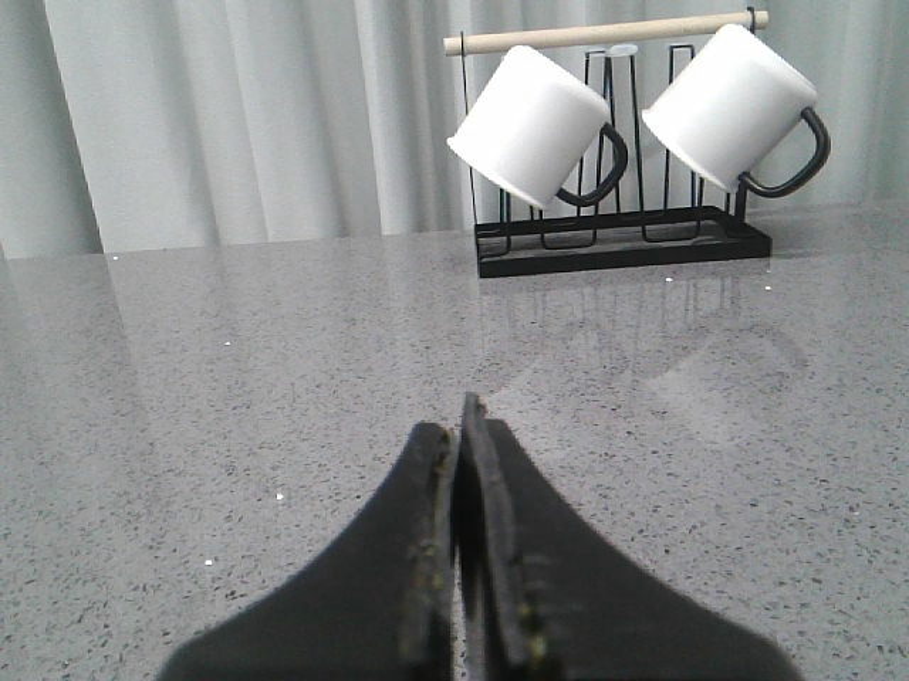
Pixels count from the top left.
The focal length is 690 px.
Prompt: To grasp the cup at x=736, y=100, what opening width is needed in mm?
Response: Roughly 115mm.

